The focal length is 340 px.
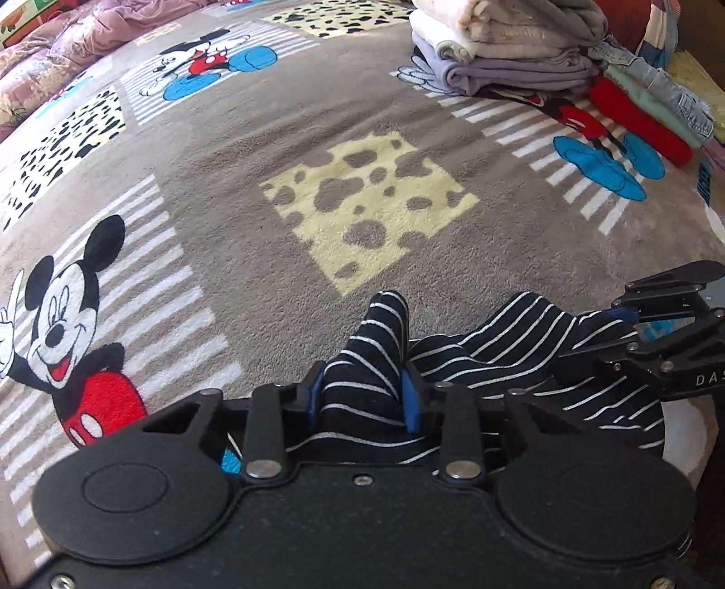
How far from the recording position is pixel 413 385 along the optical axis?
0.11m

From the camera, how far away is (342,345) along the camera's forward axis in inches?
8.04

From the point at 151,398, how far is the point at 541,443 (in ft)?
0.72

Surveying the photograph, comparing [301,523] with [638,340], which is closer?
[301,523]

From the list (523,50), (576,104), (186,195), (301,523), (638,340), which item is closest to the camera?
(301,523)

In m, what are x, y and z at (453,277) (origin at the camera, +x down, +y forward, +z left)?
(-0.010, 0.229, -0.062)

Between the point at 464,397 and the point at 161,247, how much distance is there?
9.95 inches

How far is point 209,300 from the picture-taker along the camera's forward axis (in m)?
0.22

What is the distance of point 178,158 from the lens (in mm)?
292

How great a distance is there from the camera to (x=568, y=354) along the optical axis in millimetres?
160

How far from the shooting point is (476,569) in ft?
0.12

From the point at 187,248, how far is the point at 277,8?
0.72 m

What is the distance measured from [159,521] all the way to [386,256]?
21.3 cm

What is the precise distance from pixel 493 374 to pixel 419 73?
0.39m

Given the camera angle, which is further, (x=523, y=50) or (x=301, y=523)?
(x=523, y=50)

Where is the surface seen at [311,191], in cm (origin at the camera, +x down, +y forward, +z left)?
(-8.2, 26.7, 4.4)

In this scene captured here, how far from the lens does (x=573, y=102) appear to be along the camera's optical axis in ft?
1.20

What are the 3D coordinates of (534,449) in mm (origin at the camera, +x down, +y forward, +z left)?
(35, 62, -38)

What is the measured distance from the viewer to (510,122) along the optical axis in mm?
321

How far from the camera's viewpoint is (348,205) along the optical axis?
26.0 centimetres

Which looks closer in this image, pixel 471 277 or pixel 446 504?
pixel 446 504

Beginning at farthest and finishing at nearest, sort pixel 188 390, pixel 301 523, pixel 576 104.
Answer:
1. pixel 576 104
2. pixel 188 390
3. pixel 301 523

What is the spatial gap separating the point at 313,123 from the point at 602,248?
300 millimetres
